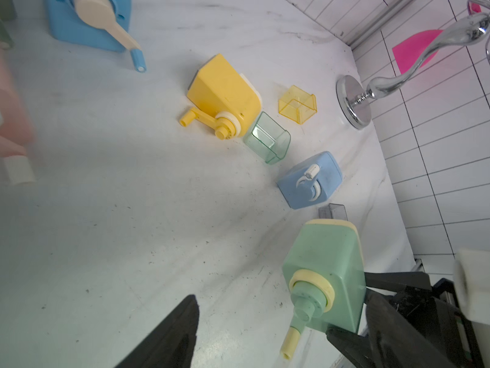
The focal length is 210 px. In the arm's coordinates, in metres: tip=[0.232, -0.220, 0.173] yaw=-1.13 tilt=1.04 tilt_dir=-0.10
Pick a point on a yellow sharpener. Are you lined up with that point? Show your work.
Yellow sharpener: at (224, 95)
Going straight down, the gripper lands at: (170, 285)
Offset right in the image ≈ 0.014 m
Offset up in the image ≈ 0.198 m
Image right, in the arm's axes = (cos(yaw), sin(yaw)) = (cos(-1.13), sin(-1.13)) = (0.427, -0.904)
Image up, in the arm's axes = (-sin(yaw), cos(yaw)) = (0.904, 0.427)
Move = offset right * image right + offset up * image up = 0.014 * (0.427, -0.904) + 0.198 * (0.904, 0.427) = (0.185, 0.072) m
Target = tip + move = (0.232, -0.220) + (0.185, 0.072) = (0.417, -0.148) m
Length of the move = sqrt(0.185^2 + 0.072^2) = 0.199 m
Lined up (within 0.02 m)? 0.199 >= 0.02, so no
